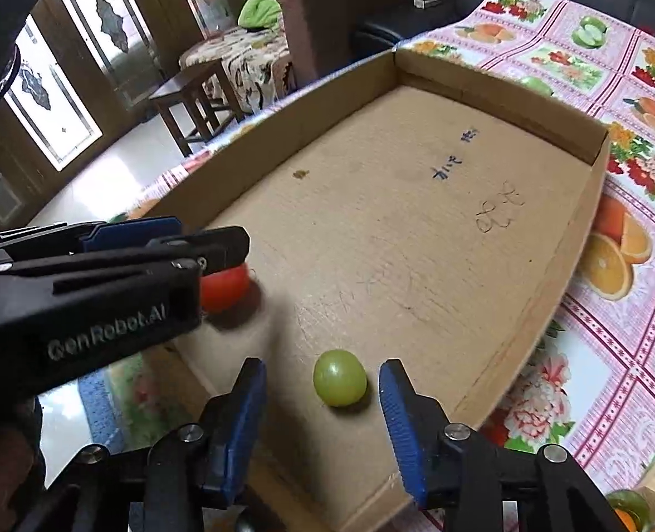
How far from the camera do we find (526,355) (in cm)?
10.6

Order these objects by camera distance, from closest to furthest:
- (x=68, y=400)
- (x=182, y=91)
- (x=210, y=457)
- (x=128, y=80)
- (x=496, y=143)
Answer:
1. (x=210, y=457)
2. (x=68, y=400)
3. (x=496, y=143)
4. (x=182, y=91)
5. (x=128, y=80)

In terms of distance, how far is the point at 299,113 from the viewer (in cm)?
24.2

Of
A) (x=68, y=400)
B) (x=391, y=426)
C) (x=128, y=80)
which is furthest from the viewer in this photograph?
(x=128, y=80)

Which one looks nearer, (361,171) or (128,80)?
(361,171)

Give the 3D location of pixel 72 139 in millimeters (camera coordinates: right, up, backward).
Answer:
(-2124, 1086, -2142)

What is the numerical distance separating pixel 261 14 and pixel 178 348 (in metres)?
2.501

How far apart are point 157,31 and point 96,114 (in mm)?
869

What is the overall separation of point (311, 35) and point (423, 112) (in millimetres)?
1141

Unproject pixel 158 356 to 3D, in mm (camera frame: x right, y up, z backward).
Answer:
(-84, -45, -152)

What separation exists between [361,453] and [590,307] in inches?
5.58

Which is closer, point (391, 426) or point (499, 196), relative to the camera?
point (391, 426)

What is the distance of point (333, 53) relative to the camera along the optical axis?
1203 millimetres

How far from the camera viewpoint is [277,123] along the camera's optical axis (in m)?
0.233

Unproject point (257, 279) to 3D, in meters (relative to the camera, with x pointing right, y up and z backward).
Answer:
(-0.039, -0.007, -0.191)

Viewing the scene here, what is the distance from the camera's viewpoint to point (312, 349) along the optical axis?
0.527ft

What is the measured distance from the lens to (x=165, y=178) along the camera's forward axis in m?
0.277

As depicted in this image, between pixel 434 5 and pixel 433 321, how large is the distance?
5.253 feet

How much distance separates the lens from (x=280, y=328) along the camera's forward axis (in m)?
0.171

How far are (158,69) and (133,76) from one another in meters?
0.234

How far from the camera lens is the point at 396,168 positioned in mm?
222

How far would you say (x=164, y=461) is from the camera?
6.2cm

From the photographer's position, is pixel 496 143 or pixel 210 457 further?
pixel 496 143
